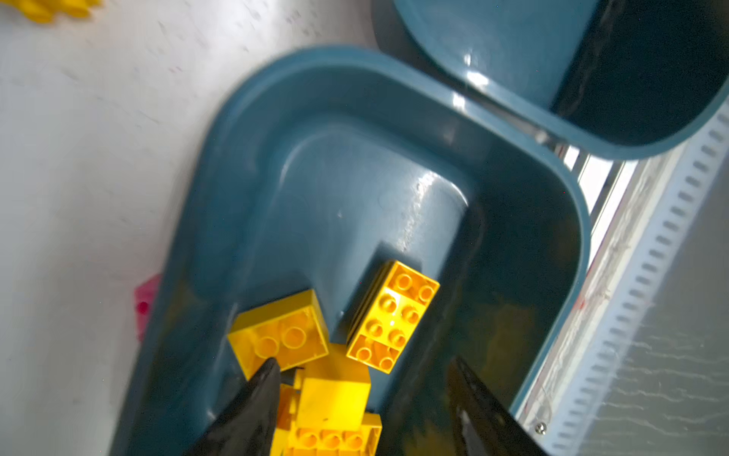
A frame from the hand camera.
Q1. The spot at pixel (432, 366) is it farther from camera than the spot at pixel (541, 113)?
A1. yes

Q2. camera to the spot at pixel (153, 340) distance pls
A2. 92 mm

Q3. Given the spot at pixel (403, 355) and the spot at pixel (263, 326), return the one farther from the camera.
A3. the spot at pixel (403, 355)

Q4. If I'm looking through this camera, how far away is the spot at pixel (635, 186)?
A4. 185 mm

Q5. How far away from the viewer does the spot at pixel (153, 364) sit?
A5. 95 mm

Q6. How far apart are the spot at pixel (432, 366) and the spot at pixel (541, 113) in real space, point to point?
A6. 155 mm

